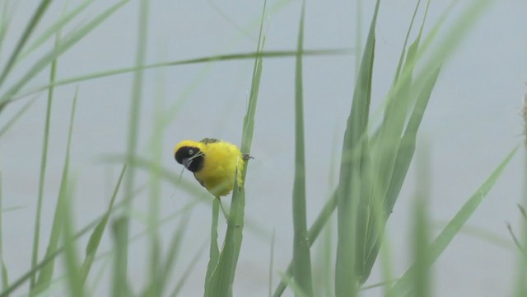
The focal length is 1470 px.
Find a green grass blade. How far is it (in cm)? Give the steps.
Pixel: (185, 63)
Edges: (10, 97), (353, 50)
Apparent size = sqrt((353 - 10)^2 + (97 - 50)^2) = 346 px
Real size: about 32.0 cm
Depth = focal length * real size / apparent size = 1470 * 32.0 / 346 = 136.0 cm
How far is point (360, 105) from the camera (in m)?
1.486
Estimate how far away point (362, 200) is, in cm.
150.4
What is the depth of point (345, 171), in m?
1.498
